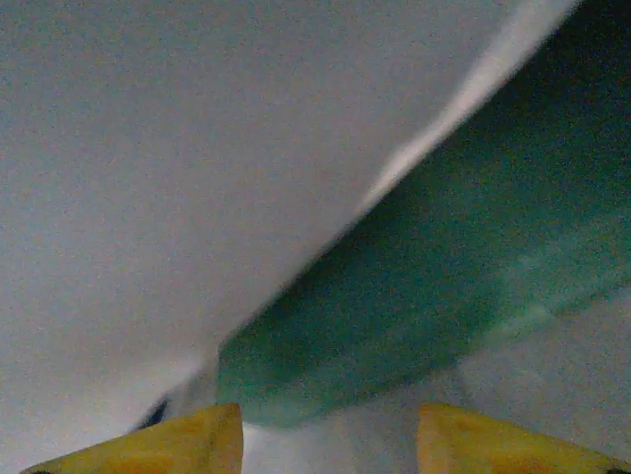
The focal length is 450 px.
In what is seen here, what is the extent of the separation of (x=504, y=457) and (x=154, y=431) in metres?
0.06

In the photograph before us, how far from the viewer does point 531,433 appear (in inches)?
2.86

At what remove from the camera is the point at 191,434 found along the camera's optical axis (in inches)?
2.94

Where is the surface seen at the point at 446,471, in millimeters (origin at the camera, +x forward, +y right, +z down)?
(74, 22, 40)

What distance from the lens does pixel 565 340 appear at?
0.09 m

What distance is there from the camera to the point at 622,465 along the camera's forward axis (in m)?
0.06

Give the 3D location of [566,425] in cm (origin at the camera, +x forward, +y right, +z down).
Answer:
(8.6, 5.0, 3.8)

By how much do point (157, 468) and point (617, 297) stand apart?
9.4cm

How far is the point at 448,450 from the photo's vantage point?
72mm

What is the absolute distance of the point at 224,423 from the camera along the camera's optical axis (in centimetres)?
7.9

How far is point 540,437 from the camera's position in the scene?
0.07 m

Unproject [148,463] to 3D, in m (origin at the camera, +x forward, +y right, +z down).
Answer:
(0.070, -0.027, 0.036)

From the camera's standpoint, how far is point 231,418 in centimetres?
8.2

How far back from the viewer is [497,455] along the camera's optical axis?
69 millimetres
